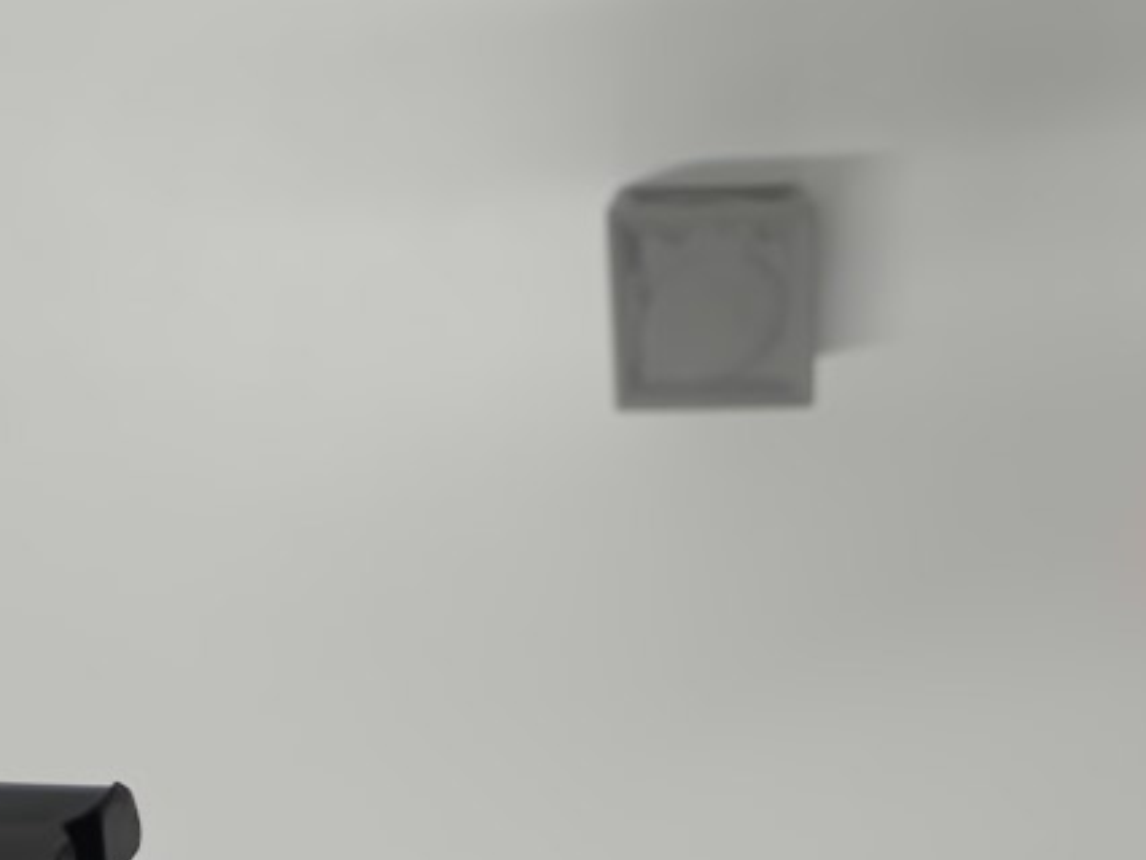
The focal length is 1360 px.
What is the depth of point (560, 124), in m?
0.397
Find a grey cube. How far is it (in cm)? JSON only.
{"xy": [716, 275], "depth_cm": 35.5}
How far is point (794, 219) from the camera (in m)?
0.352
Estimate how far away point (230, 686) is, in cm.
44.9
